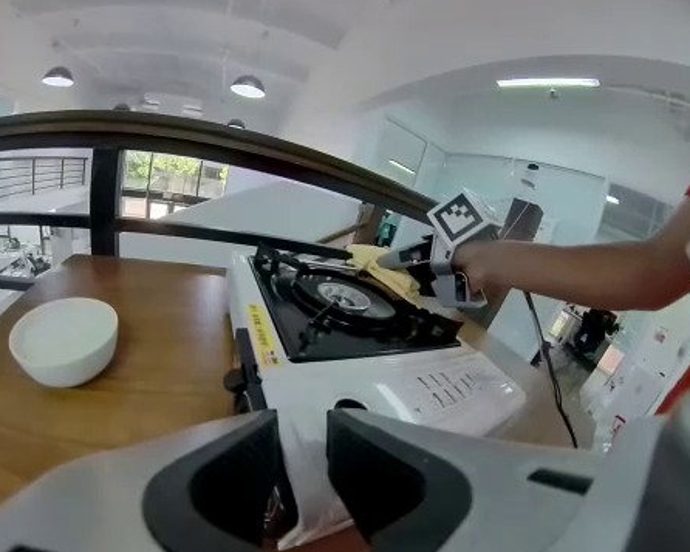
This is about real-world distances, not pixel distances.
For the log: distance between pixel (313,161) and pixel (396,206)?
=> About 0.28m
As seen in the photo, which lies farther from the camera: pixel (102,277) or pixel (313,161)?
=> Pixel (313,161)
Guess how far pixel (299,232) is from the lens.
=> About 2.24m
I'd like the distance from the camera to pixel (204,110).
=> About 4.26m
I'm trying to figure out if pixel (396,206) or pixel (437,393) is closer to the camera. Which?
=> Pixel (437,393)
